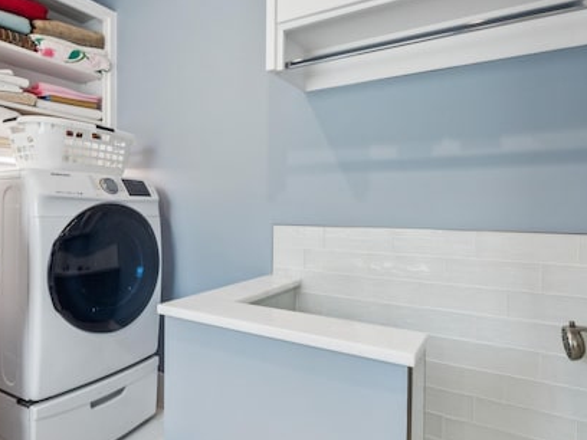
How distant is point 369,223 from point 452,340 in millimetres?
513

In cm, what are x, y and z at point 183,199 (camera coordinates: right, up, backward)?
(-61, 12, -207)

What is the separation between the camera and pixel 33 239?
1356 mm

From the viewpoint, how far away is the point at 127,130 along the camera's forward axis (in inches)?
90.9

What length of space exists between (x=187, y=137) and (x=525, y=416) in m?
1.87

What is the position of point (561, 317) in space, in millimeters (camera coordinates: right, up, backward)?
(830, -300, -1265)

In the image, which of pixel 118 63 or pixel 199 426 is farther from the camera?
pixel 118 63

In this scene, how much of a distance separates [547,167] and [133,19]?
90.5 inches

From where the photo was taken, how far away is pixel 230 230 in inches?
76.3

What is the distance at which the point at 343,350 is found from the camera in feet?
2.94

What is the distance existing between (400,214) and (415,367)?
0.78m

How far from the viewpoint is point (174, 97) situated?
2.10 m

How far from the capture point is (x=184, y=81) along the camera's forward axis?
2068mm

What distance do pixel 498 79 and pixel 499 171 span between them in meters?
0.31

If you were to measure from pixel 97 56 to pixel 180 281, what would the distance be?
1.42 metres

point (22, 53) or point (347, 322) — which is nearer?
point (347, 322)

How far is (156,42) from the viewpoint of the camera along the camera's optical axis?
2173mm

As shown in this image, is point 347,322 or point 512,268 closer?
point 347,322

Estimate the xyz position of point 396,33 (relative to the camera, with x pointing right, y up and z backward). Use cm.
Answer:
(37, 68, -141)

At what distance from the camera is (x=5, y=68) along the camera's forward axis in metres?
2.04

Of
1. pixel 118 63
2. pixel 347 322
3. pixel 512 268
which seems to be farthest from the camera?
pixel 118 63

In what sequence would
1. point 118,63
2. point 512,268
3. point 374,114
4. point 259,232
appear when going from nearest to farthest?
point 512,268 → point 374,114 → point 259,232 → point 118,63

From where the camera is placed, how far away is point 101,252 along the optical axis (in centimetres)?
163
